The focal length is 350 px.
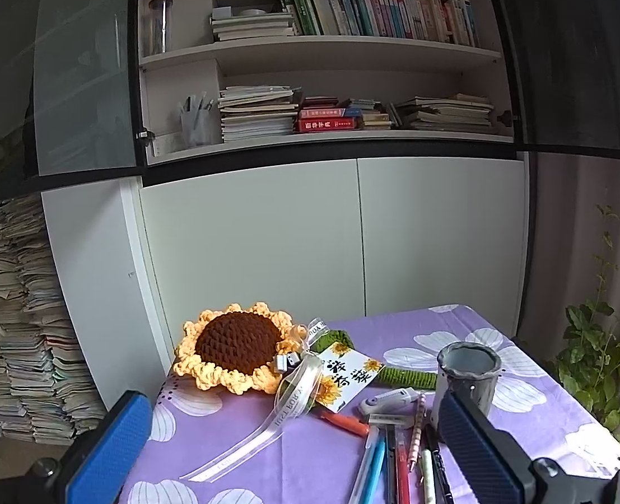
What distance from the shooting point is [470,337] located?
54.2cm

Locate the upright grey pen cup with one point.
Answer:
[469, 381]

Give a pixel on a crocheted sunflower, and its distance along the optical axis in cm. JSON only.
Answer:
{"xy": [236, 346], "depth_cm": 46.0}

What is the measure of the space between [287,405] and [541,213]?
947 millimetres

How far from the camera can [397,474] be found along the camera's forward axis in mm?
286

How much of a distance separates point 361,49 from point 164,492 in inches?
40.04

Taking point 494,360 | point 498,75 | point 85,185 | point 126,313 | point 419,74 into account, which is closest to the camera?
point 494,360

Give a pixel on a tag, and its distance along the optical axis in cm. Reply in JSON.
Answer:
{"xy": [345, 377], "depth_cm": 43.1}

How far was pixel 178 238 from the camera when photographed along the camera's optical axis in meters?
0.776

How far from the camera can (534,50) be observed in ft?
2.247

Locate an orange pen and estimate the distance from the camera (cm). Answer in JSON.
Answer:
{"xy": [343, 424], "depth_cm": 36.8}

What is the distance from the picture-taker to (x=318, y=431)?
36.8cm

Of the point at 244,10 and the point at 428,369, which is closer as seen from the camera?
the point at 428,369

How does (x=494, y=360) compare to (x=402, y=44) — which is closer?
(x=494, y=360)

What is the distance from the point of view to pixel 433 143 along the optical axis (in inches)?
32.44

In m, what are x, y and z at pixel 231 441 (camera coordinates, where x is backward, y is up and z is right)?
(-0.356, -0.223, -0.094)

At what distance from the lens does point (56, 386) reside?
2.758 feet

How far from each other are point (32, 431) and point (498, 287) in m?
1.753

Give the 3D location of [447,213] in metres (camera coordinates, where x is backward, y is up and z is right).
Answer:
(-0.850, 0.107, 0.358)

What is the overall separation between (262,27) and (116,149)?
1.506 feet

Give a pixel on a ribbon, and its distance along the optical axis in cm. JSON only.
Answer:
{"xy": [264, 433], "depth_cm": 36.9}

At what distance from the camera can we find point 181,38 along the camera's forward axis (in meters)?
0.732

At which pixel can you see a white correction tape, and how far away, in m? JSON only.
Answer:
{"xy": [390, 400], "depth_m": 0.395}
